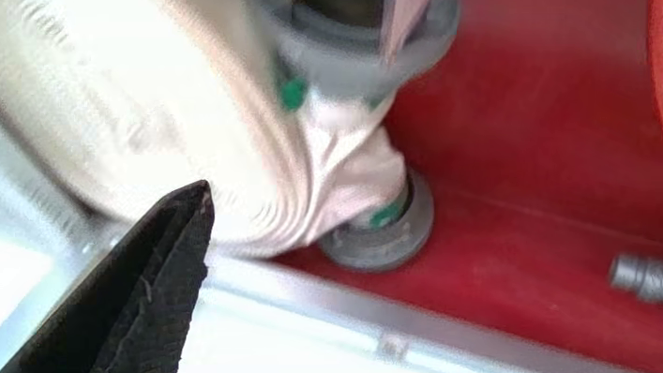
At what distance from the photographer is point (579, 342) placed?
0.47 metres

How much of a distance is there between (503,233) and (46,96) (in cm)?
36.4

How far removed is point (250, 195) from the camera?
41.7 centimetres

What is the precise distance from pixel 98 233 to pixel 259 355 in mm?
165

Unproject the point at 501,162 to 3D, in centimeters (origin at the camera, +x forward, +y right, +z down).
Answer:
(49.6, 14.0, -2.0)

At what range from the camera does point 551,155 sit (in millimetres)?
467

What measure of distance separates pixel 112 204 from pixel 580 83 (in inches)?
13.89

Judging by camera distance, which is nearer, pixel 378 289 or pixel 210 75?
pixel 210 75

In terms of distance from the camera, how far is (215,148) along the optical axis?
385mm

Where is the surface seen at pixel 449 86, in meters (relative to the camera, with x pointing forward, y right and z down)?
(0.441, 0.086, -0.073)

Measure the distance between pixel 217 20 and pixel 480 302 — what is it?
31.6cm

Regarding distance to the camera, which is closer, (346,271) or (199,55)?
(199,55)

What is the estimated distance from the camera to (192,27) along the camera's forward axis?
11.90 inches

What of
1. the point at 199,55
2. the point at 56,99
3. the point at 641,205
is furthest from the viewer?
the point at 641,205

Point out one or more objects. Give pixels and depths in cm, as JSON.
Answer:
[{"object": "rolled white fabric hose", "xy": [79, 72], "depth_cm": 35.9}]

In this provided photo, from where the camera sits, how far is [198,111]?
357 mm

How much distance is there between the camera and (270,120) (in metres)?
0.35

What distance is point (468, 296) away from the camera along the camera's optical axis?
0.50 m
